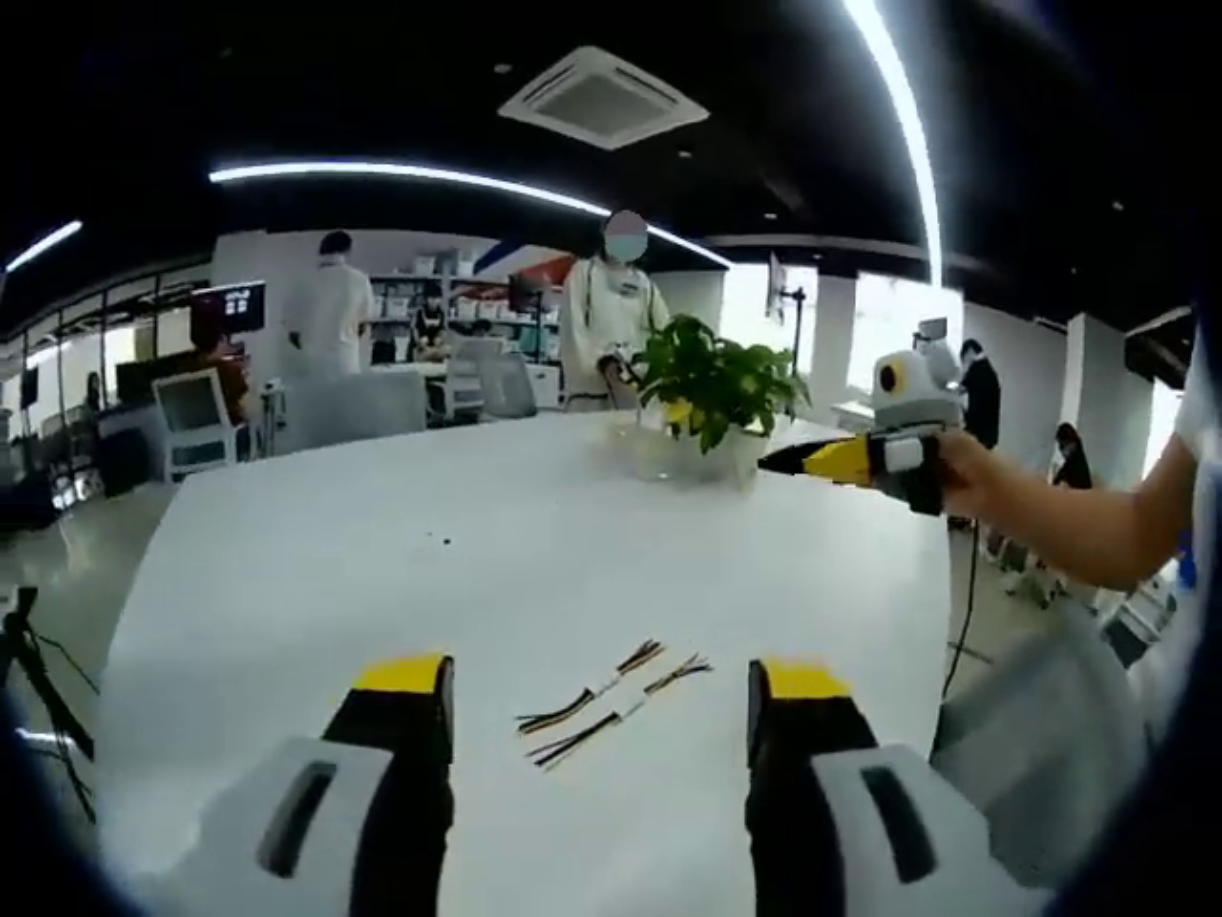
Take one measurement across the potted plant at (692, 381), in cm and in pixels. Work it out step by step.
Physical span ≈ 32.1 cm
Edges: (645, 347), (769, 437)
Apparent span = √((769 - 645)² + (437 - 347)²) = 153 px
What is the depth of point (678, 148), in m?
2.73
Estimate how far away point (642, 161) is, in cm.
310.9
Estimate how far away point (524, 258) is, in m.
5.31
